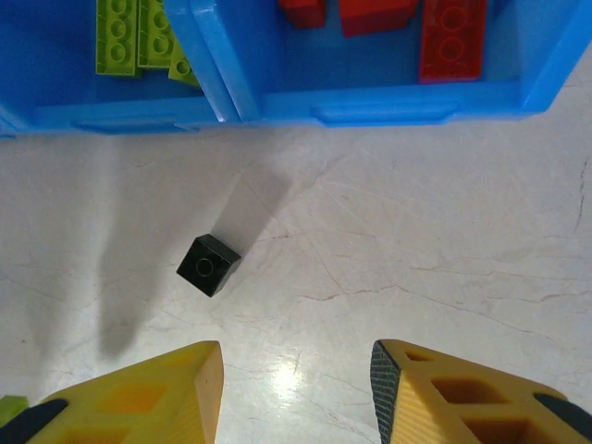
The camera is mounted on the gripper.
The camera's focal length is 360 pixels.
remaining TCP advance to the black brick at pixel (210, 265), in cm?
14.6 centimetres
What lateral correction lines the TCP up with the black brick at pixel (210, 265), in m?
Left by 0.059 metres
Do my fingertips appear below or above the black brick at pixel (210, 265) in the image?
Below
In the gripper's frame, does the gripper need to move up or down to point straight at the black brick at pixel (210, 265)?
Down
